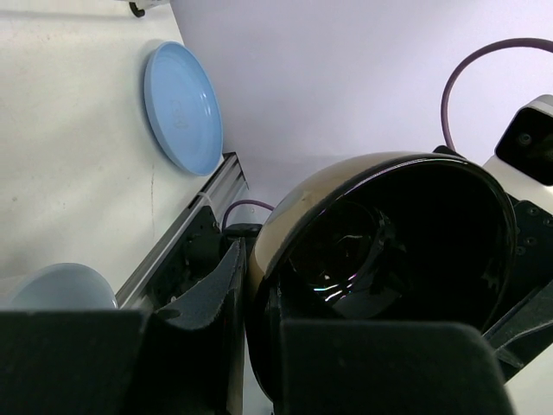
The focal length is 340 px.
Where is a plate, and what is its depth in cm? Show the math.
Position in the image: (181, 108)
Edges: (161, 43), (203, 176)
Apparent size = √((203 − 161)² + (176 − 43)²) = 139 px
Real size ≈ 19.5 cm
Distance = focal length × real size ÷ apparent size = 340 × 19.5 ÷ 139 = 47.7 cm
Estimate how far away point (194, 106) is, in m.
0.559
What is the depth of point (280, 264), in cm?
10.4
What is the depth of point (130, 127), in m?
0.417
